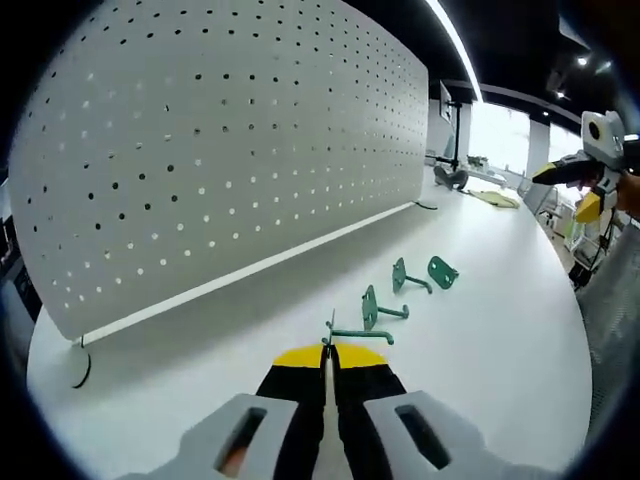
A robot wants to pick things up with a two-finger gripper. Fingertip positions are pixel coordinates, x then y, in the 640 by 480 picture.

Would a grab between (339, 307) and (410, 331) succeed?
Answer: Yes

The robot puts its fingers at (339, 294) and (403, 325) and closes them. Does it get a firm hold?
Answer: Yes

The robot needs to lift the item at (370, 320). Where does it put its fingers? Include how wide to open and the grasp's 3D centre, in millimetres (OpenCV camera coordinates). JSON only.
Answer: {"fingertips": [[342, 301], [406, 334]], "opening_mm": 63, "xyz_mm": [39, 60, 164]}

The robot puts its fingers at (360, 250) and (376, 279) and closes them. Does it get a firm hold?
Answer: No

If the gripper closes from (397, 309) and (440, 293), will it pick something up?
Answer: No

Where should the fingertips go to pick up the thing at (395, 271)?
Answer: [[376, 283], [419, 273]]

